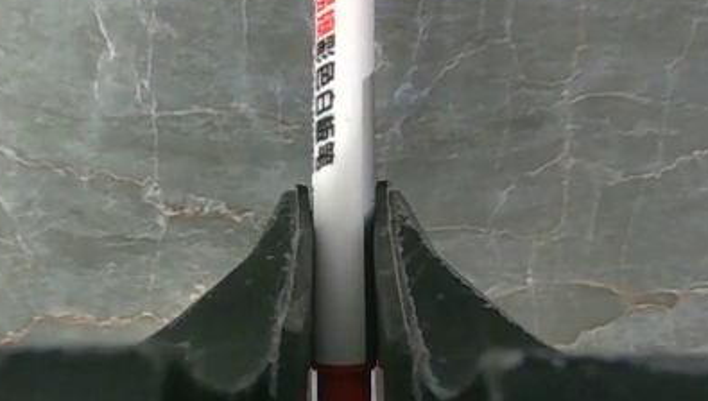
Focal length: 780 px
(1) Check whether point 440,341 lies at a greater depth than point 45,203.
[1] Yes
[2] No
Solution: [2]
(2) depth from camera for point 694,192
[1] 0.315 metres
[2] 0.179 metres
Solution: [2]
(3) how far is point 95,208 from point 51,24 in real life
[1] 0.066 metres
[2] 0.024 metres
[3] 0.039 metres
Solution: [3]
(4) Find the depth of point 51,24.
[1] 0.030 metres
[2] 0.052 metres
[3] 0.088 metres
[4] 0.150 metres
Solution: [4]
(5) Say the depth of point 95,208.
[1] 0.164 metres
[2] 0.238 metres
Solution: [1]
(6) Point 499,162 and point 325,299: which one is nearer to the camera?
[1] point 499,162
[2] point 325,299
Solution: [2]
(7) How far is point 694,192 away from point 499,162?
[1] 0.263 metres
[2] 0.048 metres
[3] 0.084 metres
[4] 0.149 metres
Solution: [2]
